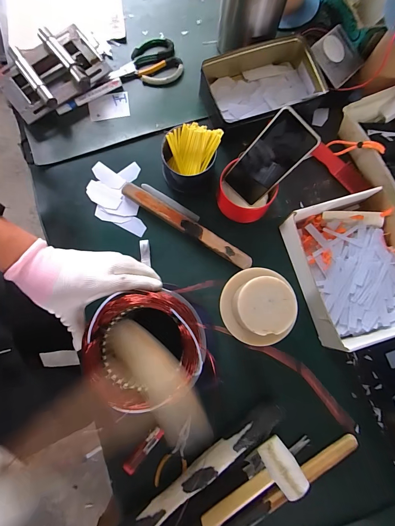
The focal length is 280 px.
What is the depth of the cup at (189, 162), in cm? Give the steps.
Edge pixels: (192, 122), (192, 192)
Real span ≈ 13.1 cm
Apparent span = 192 - 122 = 70 px
Depth = focal length · real span / apparent span = 280 · 13.1 / 70 = 52.4 cm
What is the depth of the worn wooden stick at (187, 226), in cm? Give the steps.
Edge pixels: (123, 186), (251, 266)
Real span ≈ 28.5 cm
Apparent span = √((251 - 123)² + (266 - 186)²) = 151 px
Depth = focal length · real span / apparent span = 280 · 28.5 / 151 = 52.8 cm
